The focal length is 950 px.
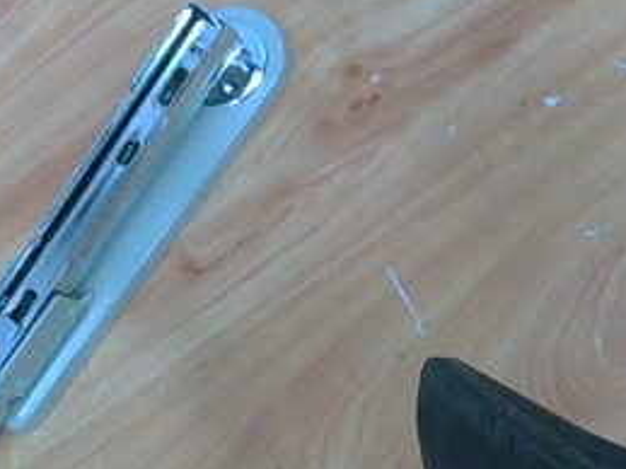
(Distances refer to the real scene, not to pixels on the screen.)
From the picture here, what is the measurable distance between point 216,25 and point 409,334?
0.350 ft

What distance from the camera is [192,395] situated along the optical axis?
287mm

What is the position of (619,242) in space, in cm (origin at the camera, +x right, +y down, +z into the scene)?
(8.3, 0.2, 27.8)

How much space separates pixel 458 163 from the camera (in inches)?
11.40

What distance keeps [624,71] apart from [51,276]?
0.175 metres

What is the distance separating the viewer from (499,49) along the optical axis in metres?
0.294

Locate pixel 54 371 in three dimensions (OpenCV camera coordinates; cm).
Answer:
(-8.1, 4.3, 28.7)

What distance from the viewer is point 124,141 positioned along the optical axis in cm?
27.7

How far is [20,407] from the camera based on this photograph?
0.941 ft

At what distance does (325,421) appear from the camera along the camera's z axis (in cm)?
28.0

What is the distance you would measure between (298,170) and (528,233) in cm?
6.9

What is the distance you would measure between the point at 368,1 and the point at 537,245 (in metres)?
0.091

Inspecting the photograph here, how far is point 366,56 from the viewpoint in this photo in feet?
0.985

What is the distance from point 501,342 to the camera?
0.910 ft

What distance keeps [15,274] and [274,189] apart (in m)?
0.084

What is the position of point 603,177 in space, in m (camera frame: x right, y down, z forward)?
(0.080, -0.016, 0.283)

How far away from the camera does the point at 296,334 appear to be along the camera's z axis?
286 millimetres

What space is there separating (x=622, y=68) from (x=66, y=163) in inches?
6.75

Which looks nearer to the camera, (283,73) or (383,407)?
(383,407)
